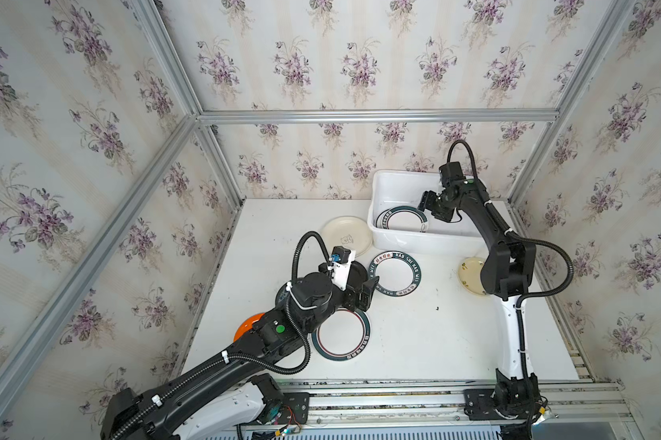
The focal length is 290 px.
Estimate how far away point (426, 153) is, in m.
1.15
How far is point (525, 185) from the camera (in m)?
1.21
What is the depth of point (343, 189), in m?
1.24
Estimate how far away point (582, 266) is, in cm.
92.1
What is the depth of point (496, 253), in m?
0.61
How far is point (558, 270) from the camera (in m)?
1.03
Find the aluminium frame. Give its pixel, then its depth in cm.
(554, 115), 98.8 cm
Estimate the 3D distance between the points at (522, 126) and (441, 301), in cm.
69.4
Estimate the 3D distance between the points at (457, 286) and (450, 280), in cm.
2.9
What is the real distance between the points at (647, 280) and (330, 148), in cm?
102.8
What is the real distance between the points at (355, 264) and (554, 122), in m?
0.84
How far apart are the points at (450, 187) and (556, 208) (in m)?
0.53
